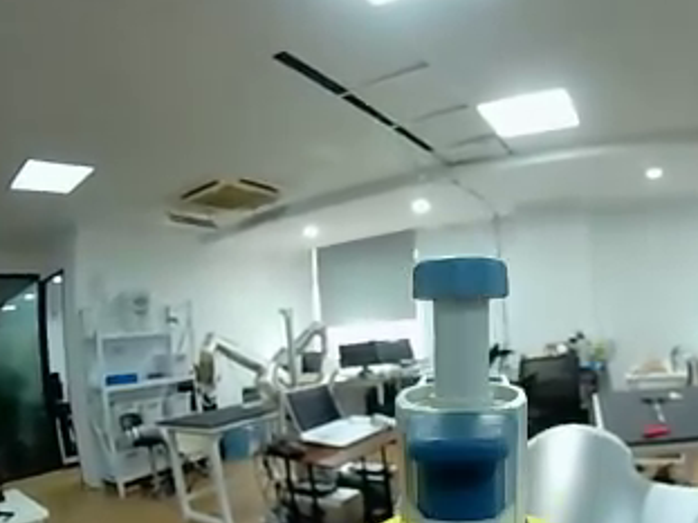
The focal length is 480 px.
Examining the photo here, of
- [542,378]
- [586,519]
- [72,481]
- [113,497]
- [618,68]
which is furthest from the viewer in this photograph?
[72,481]

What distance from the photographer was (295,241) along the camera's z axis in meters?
6.111

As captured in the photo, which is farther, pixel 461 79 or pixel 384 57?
pixel 461 79

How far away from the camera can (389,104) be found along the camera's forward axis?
2.913 meters

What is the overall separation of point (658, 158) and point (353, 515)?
3590 mm

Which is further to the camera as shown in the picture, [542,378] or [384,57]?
[542,378]

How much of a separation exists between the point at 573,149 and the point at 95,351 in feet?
15.469

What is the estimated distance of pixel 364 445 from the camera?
2084 mm

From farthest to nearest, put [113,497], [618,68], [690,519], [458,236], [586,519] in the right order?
[458,236], [113,497], [618,68], [586,519], [690,519]

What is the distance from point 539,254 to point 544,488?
16.733 ft

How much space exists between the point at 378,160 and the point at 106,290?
3040 mm

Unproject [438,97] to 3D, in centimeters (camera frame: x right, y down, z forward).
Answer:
(51.3, -104.0, 283.7)

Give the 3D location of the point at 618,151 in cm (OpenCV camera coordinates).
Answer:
(206.5, -96.0, 329.7)

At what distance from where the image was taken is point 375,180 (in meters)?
4.388

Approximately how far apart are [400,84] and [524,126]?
1001 mm

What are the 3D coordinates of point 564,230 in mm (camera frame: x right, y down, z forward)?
(2336, -400, 4870)

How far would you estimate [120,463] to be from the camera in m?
3.843

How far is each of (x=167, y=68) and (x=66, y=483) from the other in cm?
427.7

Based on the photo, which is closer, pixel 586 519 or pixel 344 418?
pixel 586 519

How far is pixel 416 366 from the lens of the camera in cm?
543.6

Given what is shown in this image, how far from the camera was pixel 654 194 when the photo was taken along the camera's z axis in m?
4.303

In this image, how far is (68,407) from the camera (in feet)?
16.576

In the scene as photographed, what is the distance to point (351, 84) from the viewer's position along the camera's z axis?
104.48 inches
